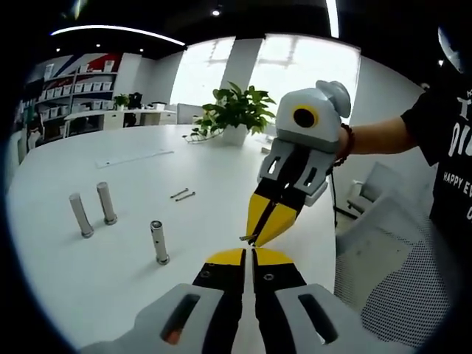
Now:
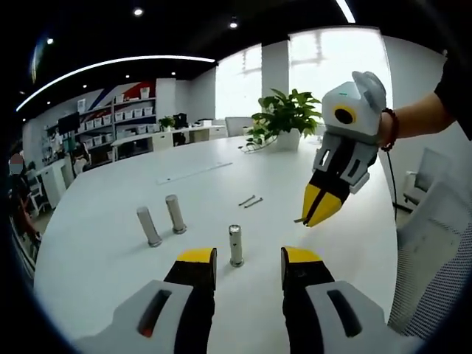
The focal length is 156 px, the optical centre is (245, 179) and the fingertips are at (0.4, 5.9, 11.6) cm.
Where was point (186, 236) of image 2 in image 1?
[117, 227]
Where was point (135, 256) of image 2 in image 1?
[67, 247]
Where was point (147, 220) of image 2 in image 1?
[79, 208]
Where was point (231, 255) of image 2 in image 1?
[156, 252]
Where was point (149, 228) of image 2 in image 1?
[81, 217]
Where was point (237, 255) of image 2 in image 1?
[161, 252]
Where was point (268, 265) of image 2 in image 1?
[197, 265]
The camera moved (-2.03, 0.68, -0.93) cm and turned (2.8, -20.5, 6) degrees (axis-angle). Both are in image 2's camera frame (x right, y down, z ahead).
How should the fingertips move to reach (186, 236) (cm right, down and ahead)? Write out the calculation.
Same point in image 1: (117, 227)
Lens distortion: too large to triangulate
Depth by eye ≈ 23.0 cm
Right of the camera ≈ -9.5 cm
Down from the camera ≈ 9.2 cm
Offset = (right, down, depth) - fingertips = (-9.5, 9.2, 23.0) - (0.4, 5.9, 11.6) = (-9.9, 3.3, 11.4) cm
Between the fingers? no
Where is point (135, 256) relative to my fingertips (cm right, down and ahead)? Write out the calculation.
Same point in image 1: (67, 247)
Lens distortion: too large to triangulate
Depth by eye ≈ 17.3 cm
Right of the camera ≈ -16.9 cm
Down from the camera ≈ 11.7 cm
Offset = (right, down, depth) - fingertips = (-16.9, 11.7, 17.3) - (0.4, 5.9, 11.6) = (-17.3, 5.8, 5.7) cm
Between the fingers? no
